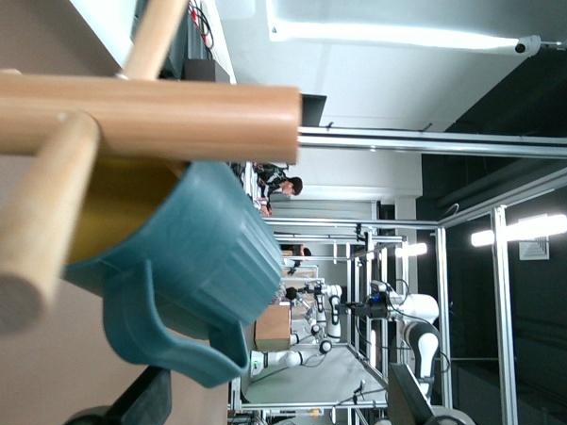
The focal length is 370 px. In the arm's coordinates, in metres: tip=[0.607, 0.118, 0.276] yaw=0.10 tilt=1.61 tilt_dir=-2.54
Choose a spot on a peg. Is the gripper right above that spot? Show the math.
Peg: pixel (38, 227)
Spot straight below the gripper: left of the picture
Error right in the picture ≈ 0.100 m
Error up in the picture ≈ -0.025 m
Picture right, in the arm's axes = (cos(yaw), sin(yaw)) = (cos(0.10), sin(0.10)) = (0.995, 0.100)
Picture up, in the arm's axes = (-sin(yaw), cos(yaw)) = (-0.100, 0.995)
Move = error right × picture right + error up × picture up = 0.100 × (0.995, 0.100) + (-0.025) × (-0.100, 0.995) = (0.102, -0.015) m
New position = tip + move = (0.607, 0.118) + (0.102, -0.015) = (0.709, 0.103) m
Length of the move = √(0.102² + (-0.015)²) = 0.103 m
Lined up (within 0.02 m)? 0.103 ≥ 0.02, so no
